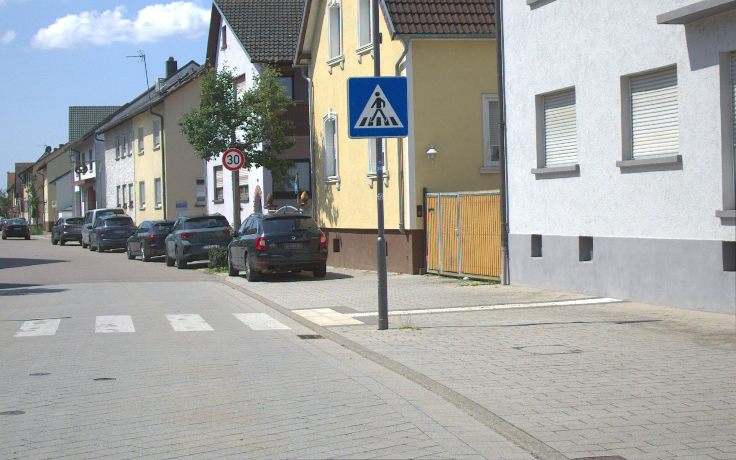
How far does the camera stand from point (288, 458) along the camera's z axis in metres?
7.98

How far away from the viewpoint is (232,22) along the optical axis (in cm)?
4714

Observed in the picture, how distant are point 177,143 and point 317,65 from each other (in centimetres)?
2463

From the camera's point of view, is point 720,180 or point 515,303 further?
point 515,303

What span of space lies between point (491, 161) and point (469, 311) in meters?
10.3

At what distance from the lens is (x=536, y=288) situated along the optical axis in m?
23.1

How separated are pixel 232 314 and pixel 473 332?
5.30 metres

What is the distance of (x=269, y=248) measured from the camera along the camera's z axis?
28.4 metres

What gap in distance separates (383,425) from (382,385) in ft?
6.73

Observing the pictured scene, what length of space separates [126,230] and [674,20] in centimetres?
4383

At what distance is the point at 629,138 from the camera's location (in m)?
19.2

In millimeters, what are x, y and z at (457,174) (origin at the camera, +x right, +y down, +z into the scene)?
(1996, -1085, 28573)

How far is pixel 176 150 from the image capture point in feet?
195

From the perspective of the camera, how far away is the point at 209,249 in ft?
124

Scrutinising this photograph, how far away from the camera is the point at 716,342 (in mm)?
13621

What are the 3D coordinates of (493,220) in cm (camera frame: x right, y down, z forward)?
(247, -10, 2540)

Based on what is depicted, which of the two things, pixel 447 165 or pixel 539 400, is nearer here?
pixel 539 400

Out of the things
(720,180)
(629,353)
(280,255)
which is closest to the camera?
(629,353)

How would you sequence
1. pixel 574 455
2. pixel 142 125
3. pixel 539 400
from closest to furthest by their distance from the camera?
pixel 574 455 → pixel 539 400 → pixel 142 125

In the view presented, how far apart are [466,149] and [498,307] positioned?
9.79m

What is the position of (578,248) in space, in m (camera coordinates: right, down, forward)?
(3.44, 0.38, 21.20)

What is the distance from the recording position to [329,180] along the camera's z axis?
35.2 metres

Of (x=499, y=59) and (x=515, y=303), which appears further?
(x=499, y=59)
